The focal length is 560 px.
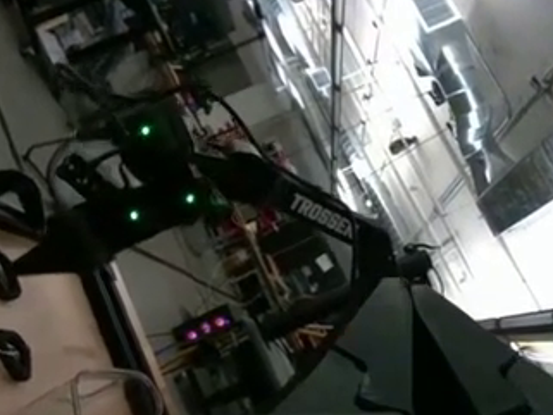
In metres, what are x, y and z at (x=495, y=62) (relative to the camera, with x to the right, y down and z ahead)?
(1.454, -0.965, 3.534)

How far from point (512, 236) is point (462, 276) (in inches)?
33.84

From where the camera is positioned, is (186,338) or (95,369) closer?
(95,369)

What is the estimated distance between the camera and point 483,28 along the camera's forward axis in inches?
139.08

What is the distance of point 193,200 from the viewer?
0.600 meters

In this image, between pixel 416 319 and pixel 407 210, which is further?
pixel 407 210

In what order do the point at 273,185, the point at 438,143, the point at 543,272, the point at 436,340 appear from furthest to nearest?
the point at 438,143, the point at 543,272, the point at 273,185, the point at 436,340

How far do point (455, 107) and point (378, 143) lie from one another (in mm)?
1069

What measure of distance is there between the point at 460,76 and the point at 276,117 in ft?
5.394

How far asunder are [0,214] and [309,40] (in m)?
4.266

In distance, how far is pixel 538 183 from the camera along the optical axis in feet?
9.912

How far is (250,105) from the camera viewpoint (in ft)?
15.210

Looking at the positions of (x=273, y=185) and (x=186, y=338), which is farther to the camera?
(x=186, y=338)

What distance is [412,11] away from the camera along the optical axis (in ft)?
11.707

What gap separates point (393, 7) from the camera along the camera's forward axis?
3.788 metres

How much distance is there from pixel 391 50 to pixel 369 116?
56.1cm

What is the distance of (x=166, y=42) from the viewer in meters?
3.687

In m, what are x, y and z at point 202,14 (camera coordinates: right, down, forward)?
(-0.452, -1.222, 3.642)

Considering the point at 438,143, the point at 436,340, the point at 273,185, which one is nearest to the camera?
the point at 436,340

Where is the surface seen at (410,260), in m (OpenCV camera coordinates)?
(0.175, 0.069, 0.708)

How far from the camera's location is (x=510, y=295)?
4.031 meters

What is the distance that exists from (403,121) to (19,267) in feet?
13.873

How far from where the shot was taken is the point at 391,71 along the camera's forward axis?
450.9 cm
